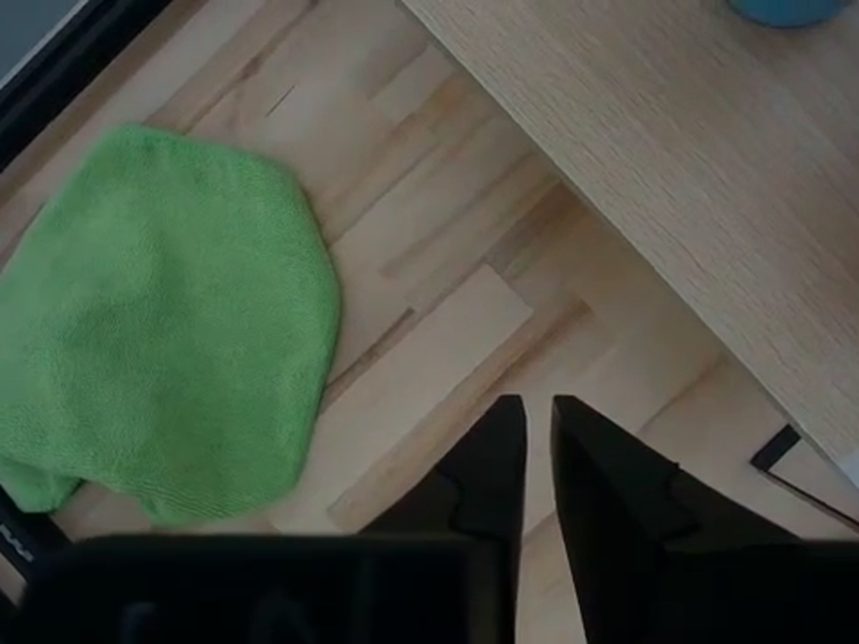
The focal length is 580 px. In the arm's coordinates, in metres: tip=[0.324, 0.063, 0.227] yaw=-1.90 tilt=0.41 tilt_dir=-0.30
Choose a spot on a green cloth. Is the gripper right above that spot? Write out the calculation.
Green cloth: pixel (131, 374)
Going straight down, the gripper lands at: (512, 384)
Gap right in the picture: about -0.207 m
Gap up in the picture: about 0.006 m
Picture right, in the arm's axes = (cos(yaw), sin(yaw)) = (cos(-1.90), sin(-1.90)) = (-0.323, -0.946)
Picture up, in the arm's axes = (-sin(yaw), cos(yaw)) = (0.946, -0.323)
Move = gap right * picture right + gap up * picture up = -0.207 * (-0.323, -0.946) + 0.006 * (0.946, -0.323) = (0.073, 0.194) m
Target = tip + move = (0.324, 0.063) + (0.073, 0.194) = (0.397, 0.257) m
Distance to move = sqrt(0.073^2 + 0.194^2) = 0.207 m
Lined up (within 0.02 m)? 0.207 >= 0.02, so no
